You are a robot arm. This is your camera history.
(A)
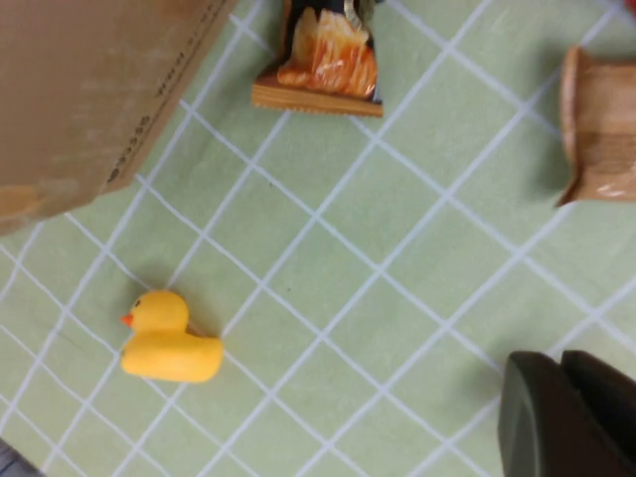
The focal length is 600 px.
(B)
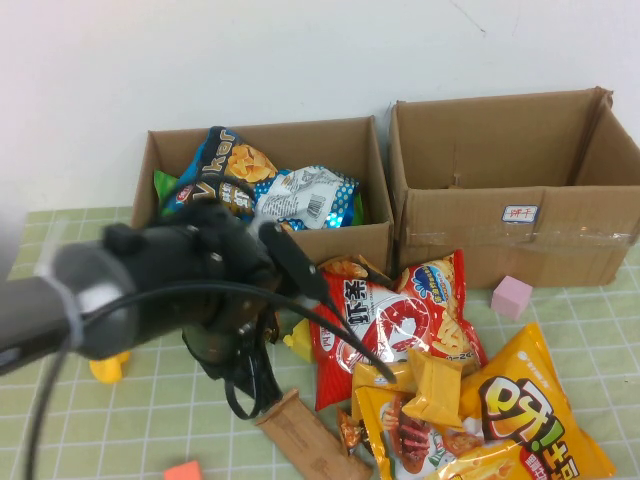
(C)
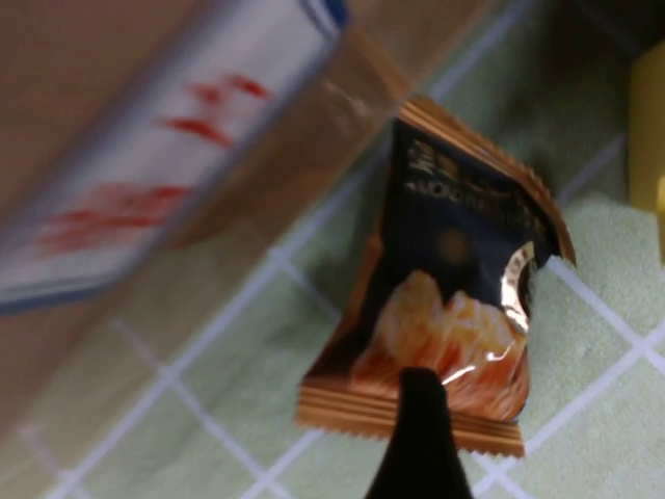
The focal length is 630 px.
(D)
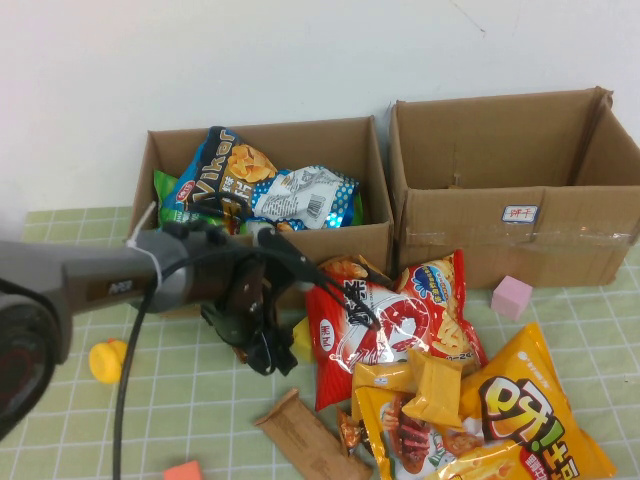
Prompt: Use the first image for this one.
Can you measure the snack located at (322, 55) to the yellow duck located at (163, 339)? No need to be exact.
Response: 16 centimeters

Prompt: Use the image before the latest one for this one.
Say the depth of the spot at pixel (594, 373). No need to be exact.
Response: 16 centimeters

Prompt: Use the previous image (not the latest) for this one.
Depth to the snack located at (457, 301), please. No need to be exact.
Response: 14 centimeters

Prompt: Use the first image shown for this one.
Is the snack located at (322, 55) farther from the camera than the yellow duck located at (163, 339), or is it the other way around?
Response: The yellow duck

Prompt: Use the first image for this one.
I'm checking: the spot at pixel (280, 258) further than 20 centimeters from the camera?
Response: Yes

